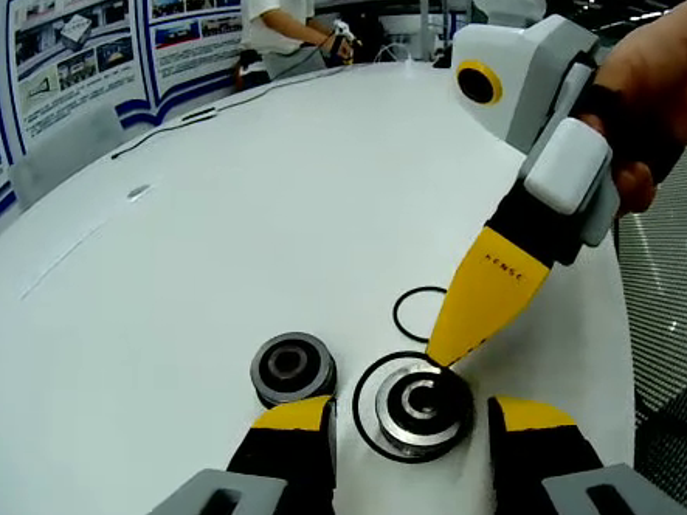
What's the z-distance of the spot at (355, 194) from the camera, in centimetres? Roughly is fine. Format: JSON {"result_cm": 32}
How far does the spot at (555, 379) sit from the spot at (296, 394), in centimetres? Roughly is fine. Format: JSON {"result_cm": 13}
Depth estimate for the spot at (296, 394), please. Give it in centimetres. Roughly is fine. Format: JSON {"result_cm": 14}
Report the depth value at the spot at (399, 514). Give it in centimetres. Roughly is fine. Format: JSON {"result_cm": 10}
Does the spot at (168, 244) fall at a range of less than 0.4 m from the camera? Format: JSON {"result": true}
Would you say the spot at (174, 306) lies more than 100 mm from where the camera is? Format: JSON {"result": true}
